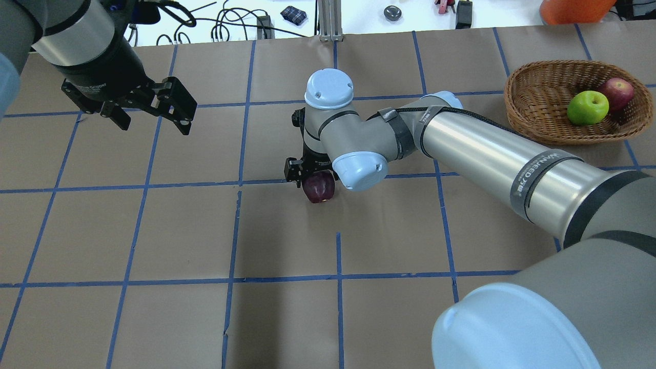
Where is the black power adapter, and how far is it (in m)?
(463, 18), 1.154 m
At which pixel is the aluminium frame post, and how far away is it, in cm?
(329, 11), 97.4 cm
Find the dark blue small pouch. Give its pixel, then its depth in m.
(294, 15), 1.209 m
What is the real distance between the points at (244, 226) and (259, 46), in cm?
57.1
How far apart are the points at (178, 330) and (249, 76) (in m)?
0.69
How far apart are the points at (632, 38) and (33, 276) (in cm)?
168.1
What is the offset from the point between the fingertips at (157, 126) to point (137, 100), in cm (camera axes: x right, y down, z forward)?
1.8, -1.7, -8.7
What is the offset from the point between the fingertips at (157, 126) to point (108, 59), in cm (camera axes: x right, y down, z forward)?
2.6, -4.3, -15.5
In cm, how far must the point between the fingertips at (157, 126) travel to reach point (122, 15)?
17.6
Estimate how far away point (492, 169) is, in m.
0.40
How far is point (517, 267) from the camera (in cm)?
77.3
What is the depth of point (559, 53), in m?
1.00
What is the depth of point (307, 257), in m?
0.81
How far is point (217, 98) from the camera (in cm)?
100.4
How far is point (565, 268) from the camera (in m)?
0.23
